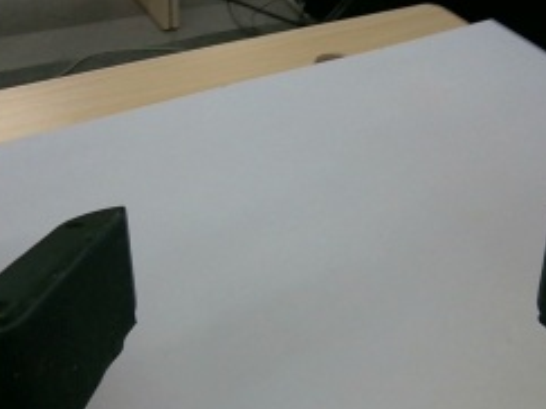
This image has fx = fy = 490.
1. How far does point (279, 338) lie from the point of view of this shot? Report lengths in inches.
11.9 inches from the camera.
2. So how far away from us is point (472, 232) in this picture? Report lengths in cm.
Its depth is about 37.6 centimetres.
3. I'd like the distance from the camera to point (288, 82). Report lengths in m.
About 0.489 metres from the camera.
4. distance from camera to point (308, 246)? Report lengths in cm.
Estimated at 35.2 centimetres.
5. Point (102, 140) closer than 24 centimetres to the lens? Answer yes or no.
no
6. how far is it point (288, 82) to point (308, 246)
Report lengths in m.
About 0.206 metres.
